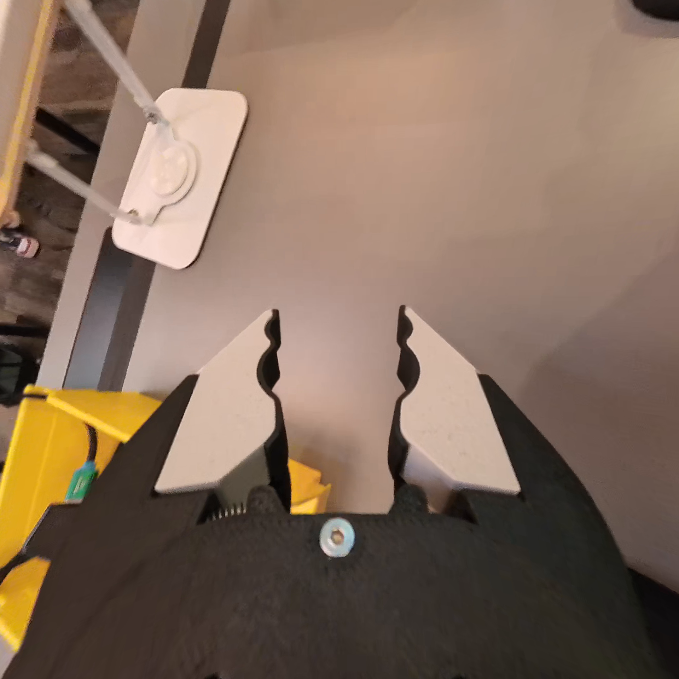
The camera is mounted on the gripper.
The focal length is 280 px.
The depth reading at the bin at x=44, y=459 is 29 cm.
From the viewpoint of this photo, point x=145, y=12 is 42 cm away.
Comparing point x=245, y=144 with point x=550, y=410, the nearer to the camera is point x=550, y=410.
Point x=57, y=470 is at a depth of 30 cm.
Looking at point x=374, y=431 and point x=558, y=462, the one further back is point x=374, y=431.
